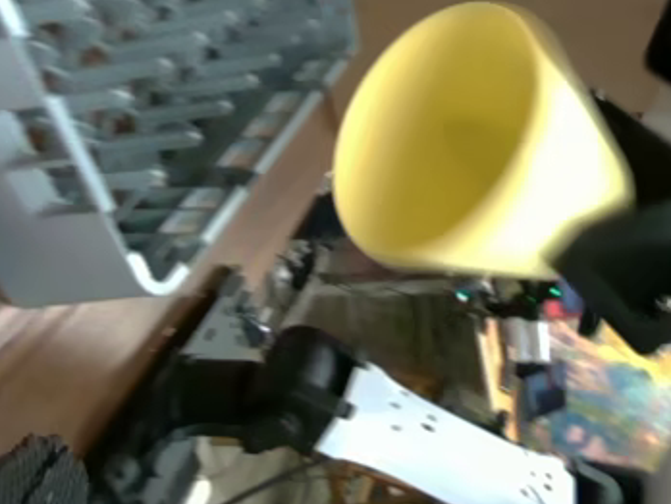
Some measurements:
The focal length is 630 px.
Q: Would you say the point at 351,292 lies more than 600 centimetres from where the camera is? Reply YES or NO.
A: NO
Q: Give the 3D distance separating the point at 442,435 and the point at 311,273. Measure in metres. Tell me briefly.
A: The real-world distance between the point at 442,435 and the point at 311,273 is approximately 2.310 metres.
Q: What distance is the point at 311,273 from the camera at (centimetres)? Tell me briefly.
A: The point at 311,273 lies at roughly 275.5 centimetres from the camera.
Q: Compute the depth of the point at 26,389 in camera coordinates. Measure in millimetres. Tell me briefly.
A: From the lens, the point at 26,389 is about 411 millimetres away.
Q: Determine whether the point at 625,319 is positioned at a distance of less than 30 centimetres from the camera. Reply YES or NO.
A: YES
